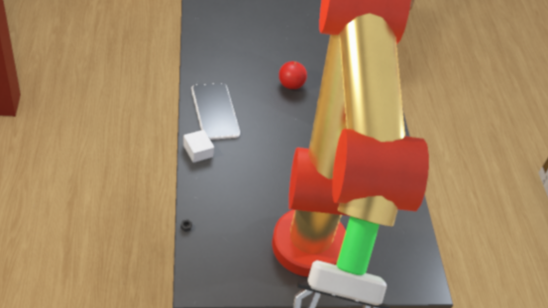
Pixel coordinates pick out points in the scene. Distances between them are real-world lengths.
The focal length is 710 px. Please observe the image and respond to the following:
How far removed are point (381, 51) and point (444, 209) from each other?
176.0 cm

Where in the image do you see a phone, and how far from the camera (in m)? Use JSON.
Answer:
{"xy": [215, 111], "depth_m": 1.537}

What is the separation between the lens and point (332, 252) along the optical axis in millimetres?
1297

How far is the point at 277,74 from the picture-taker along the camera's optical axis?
5.429 feet

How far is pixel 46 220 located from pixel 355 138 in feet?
5.52

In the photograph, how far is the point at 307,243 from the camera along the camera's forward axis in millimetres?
1268

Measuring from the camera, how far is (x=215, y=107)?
1.54 meters

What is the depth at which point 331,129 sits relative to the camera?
110.7cm

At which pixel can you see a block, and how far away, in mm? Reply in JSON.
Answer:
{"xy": [198, 146], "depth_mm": 1437}

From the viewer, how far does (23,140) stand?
8.559 ft

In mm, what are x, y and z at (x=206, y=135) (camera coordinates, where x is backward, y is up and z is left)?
(-1459, 38, 135)

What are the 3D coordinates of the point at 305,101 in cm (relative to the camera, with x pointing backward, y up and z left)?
(-160.7, 11.8, -7.2)

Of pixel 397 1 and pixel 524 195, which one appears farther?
pixel 524 195

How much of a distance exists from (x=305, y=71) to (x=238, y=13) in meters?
0.29

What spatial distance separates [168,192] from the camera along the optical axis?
2532 mm

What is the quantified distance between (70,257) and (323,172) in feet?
4.59

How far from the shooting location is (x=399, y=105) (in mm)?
992
